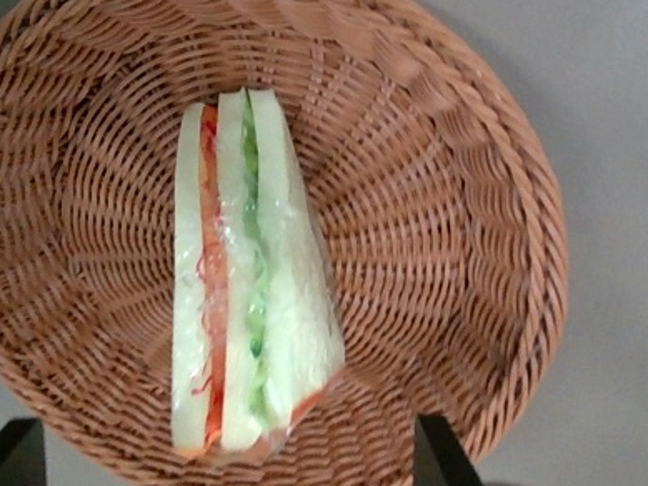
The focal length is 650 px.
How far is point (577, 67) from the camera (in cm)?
28.5
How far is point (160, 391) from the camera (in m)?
0.376
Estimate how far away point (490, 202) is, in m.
0.284
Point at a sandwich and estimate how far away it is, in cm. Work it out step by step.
Pixel: (242, 277)
Edges: (255, 458), (262, 90)
Apparent span = √((262 − 255)² + (458 − 90)²) = 368 px
Real span ≈ 15.2 cm
Depth = focal length × real span / apparent span = 650 × 15.2 / 368 = 26.8 cm
